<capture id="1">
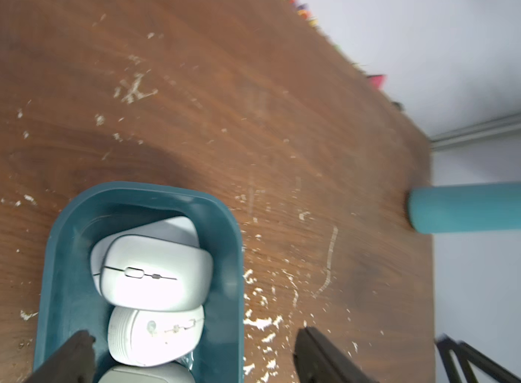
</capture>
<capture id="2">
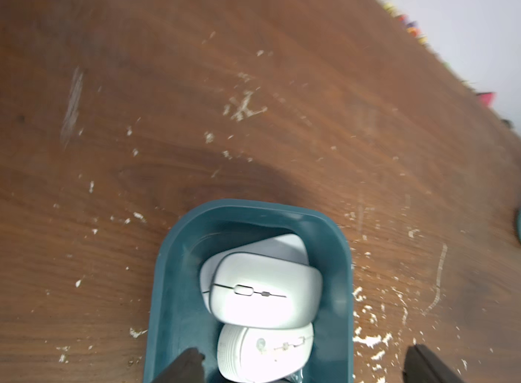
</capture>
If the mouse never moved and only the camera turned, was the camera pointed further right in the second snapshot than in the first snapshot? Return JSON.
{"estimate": "no"}
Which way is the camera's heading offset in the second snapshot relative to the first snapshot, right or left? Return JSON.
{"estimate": "left"}
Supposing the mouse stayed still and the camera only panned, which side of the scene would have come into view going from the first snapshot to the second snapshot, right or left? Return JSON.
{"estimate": "left"}
